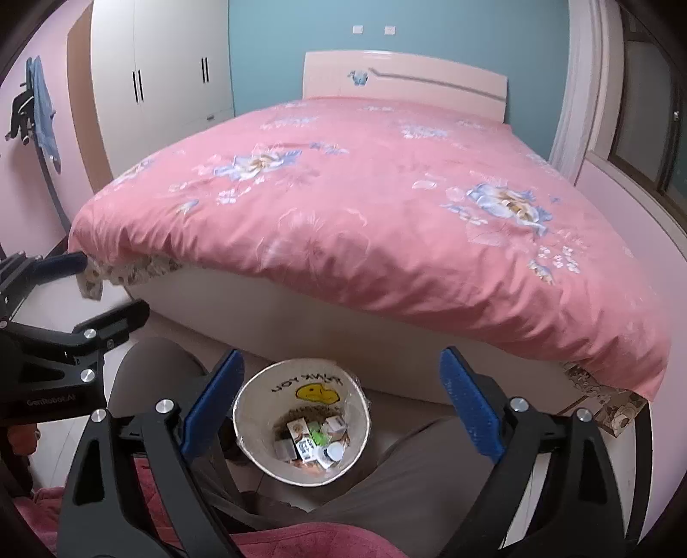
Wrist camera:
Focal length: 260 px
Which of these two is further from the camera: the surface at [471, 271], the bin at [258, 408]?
The bin at [258, 408].

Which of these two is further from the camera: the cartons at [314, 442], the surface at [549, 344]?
The cartons at [314, 442].

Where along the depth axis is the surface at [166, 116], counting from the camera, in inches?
Approx. 59.2 inches.

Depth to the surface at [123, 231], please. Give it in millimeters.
Approx. 409 millimeters.

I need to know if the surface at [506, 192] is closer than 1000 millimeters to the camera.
Yes.

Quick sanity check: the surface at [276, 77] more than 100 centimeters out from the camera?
Yes.

